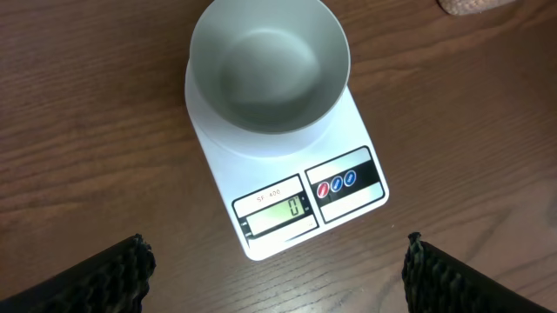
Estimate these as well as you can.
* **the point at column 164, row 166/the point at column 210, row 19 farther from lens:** the point at column 164, row 166
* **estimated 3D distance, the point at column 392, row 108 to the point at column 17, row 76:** 38 centimetres
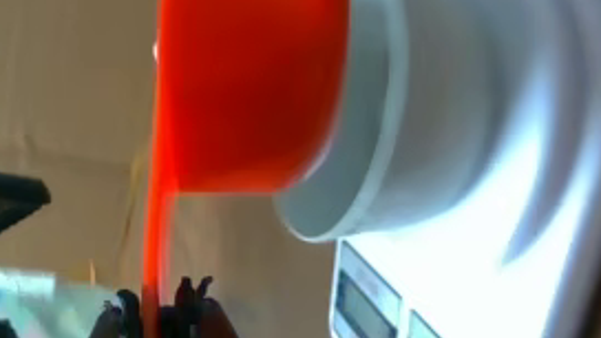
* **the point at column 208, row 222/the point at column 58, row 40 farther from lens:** the point at column 58, row 40
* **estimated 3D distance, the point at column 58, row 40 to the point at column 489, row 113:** 86 centimetres
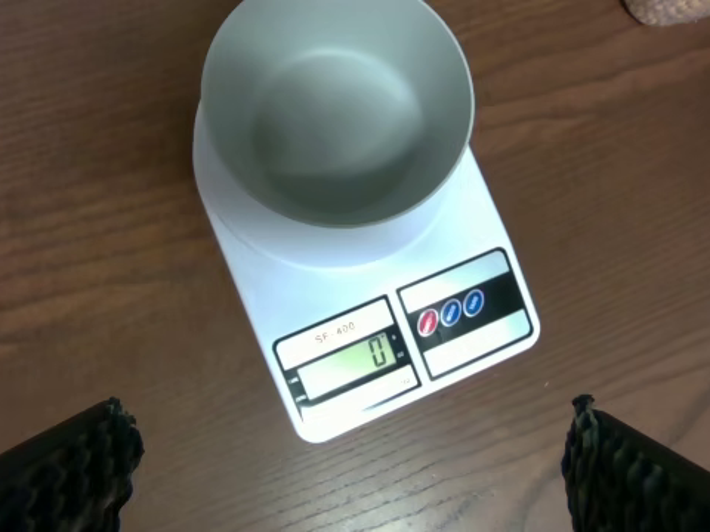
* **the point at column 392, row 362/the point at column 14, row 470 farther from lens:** the point at column 392, row 362
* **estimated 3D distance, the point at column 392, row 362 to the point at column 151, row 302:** 14 centimetres
